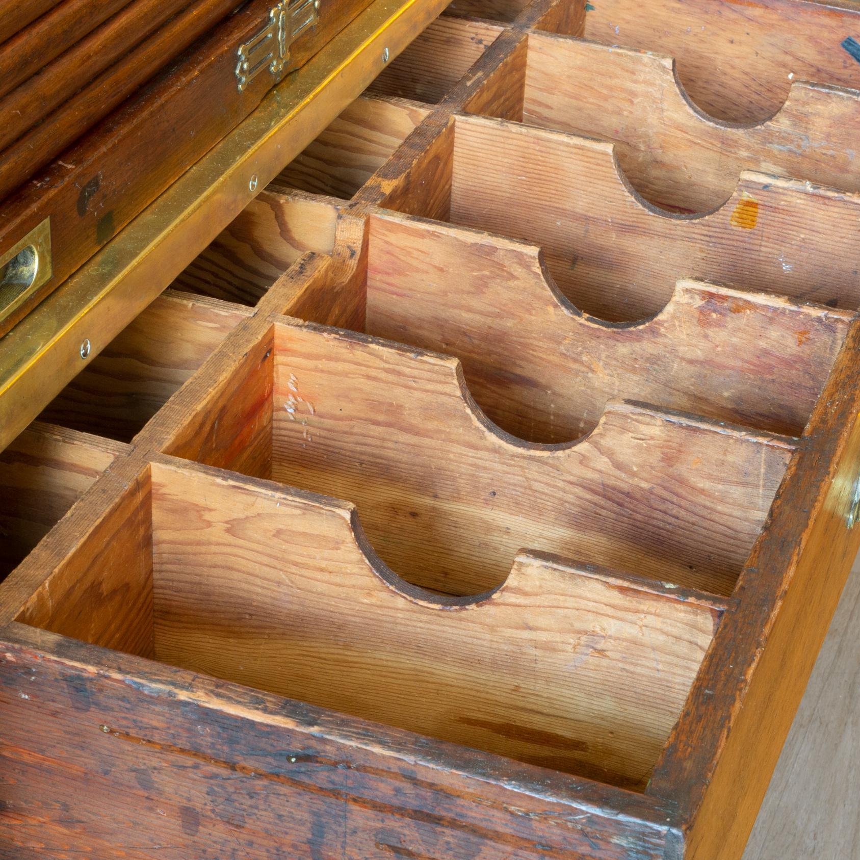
(1) What depth would a depth sensor at the camera report for the horizontal wood divider at <506, 479>?
Solution: Around 75.2 centimetres
(2) Find the distance between the wood compartment at <379, 625> and the camera.
Solution: Around 70.2 centimetres
(3) What is the depth value of pixel <125, 842>?
Solution: Around 64.2 centimetres
(4) Measure the wood compartment at <379, 625> to the horizontal wood divider at <506, 479>, straight line.
Solution: Around 8.1 centimetres
(5) What is the distance between the camera and pixel <70, 712>?
Solution: Around 62.5 centimetres
(6) Straight-line distance, pixel <273, 774> to pixel <445, 710>?
Solution: Around 10.3 centimetres
